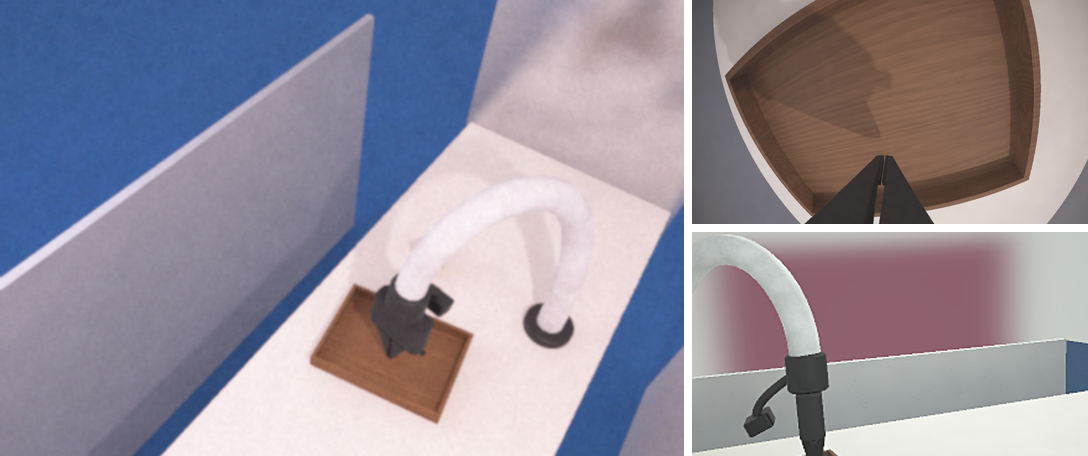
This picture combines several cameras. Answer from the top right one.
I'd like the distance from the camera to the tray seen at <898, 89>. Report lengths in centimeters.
Approximately 11.4 centimeters
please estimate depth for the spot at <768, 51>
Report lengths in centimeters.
Approximately 10.5 centimeters
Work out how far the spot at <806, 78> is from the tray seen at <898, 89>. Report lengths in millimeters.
Approximately 71 millimeters
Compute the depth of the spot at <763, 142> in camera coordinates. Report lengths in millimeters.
Approximately 130 millimeters
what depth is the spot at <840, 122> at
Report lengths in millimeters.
Approximately 129 millimeters
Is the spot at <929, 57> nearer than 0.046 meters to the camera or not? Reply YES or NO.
NO
